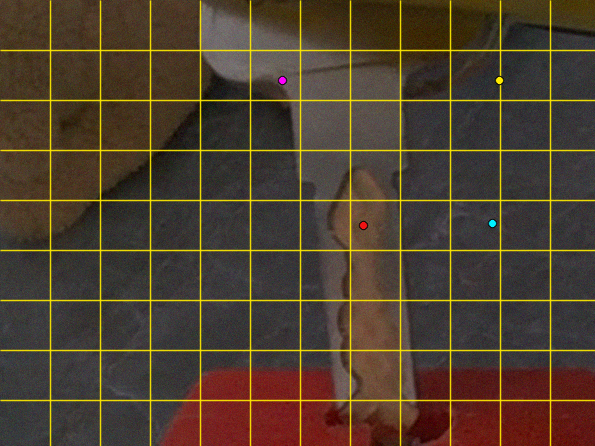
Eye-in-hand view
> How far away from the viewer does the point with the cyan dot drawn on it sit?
About 14.1 inches.
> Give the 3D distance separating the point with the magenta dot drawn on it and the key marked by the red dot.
About 0.6 inches.
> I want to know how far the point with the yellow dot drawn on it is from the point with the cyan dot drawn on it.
About 3.9 inches.
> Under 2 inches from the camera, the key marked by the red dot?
No.
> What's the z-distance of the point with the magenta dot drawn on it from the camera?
About 3.0 inches.
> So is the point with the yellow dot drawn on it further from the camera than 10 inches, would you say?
Yes.
